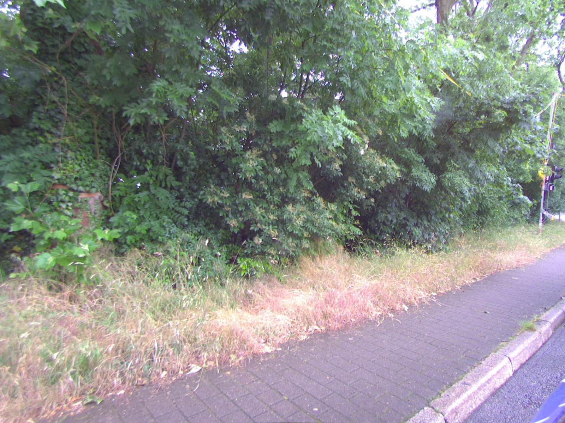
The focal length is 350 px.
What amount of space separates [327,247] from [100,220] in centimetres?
376

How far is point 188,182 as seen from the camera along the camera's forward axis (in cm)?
491

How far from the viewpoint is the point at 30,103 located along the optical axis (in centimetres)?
389

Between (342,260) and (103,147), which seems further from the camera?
(342,260)

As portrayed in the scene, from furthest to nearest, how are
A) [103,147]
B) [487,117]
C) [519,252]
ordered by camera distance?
[519,252]
[487,117]
[103,147]

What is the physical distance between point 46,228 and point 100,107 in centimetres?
148

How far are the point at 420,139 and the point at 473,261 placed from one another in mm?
2538

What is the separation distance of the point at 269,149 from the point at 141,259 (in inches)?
84.6

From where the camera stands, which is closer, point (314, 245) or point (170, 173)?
point (170, 173)

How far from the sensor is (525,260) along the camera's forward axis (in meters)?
8.76

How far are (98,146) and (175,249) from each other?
1481mm

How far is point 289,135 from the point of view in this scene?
14.6 feet

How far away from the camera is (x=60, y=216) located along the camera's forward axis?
11.9 ft

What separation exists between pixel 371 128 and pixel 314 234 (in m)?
1.94

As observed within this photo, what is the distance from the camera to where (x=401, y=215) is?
8293 mm

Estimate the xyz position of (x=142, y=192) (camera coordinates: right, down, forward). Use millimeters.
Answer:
(-1711, -219, 4352)

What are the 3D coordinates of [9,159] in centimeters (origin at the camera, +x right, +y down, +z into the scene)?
(-262, -49, 345)

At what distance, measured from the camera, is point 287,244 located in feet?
17.1

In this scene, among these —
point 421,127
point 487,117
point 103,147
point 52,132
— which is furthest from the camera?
point 487,117

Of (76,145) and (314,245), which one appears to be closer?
(76,145)

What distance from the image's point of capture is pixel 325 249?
622 cm

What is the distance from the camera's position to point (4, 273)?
361 cm

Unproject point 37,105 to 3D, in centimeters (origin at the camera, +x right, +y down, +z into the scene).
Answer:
(-270, -112, 394)
